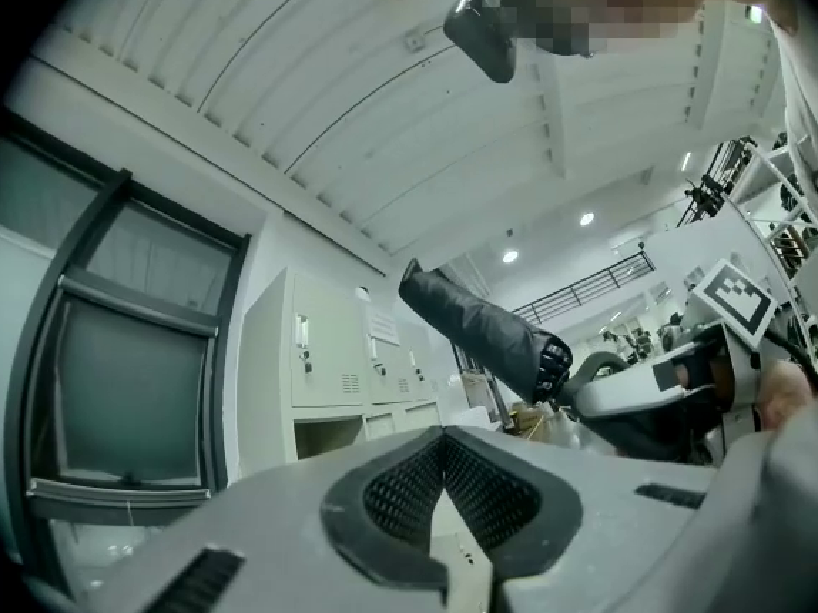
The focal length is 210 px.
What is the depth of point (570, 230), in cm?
549.9
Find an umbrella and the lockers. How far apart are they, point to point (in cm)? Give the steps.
Umbrella: pixel (479, 328), depth ≈ 20.0 cm
Lockers: pixel (329, 374), depth ≈ 60.4 cm
Offset across the image ≈ 39.4 cm
Depth offset = 60.4 − 20.0 = 40.4 cm
Total distance = √(offset across the image² + depth offset²) = √(39.4² + 40.4²) = 56.4 cm
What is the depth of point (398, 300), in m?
2.23
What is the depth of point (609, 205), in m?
4.72
